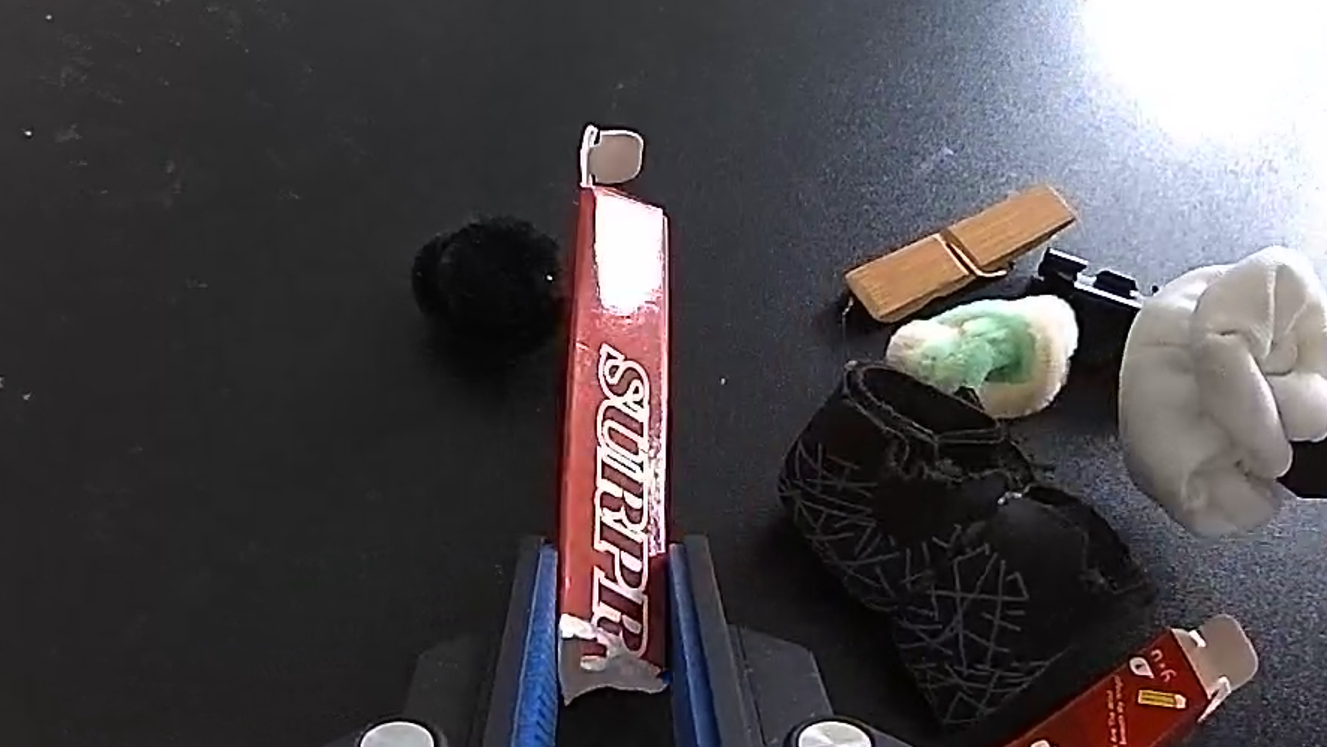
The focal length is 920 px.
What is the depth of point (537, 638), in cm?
10.0
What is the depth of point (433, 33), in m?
0.217
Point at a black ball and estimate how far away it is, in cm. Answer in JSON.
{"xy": [491, 280], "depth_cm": 15.8}
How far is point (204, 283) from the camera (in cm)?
17.4
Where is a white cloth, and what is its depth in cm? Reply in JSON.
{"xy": [1239, 367], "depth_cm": 11.9}
